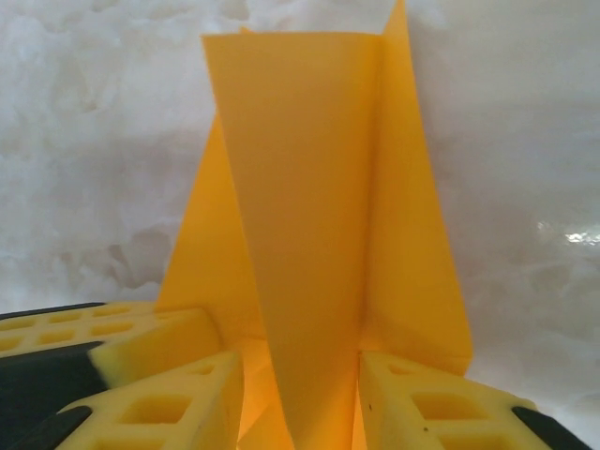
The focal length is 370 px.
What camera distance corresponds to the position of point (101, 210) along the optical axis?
6.83 inches

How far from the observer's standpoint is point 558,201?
0.335ft

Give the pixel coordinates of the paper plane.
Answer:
[309, 187]

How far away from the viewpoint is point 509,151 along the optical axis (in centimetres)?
10.6

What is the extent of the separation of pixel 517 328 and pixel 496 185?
0.043 m

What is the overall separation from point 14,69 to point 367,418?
23.8 centimetres

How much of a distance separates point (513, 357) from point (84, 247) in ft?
0.609

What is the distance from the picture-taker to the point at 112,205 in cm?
17.0

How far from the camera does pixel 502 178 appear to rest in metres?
0.108

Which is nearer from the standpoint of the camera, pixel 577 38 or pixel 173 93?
pixel 577 38

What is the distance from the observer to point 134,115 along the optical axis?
162 mm

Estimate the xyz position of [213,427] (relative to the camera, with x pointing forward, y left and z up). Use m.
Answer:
(0.067, 0.016, -0.036)

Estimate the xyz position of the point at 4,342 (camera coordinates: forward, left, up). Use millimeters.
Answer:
(94, 76, -29)

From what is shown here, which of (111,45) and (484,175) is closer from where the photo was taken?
(484,175)

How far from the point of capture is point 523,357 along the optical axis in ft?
0.352

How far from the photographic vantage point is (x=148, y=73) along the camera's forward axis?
15.7 centimetres

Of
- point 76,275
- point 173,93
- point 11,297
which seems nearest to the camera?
point 173,93
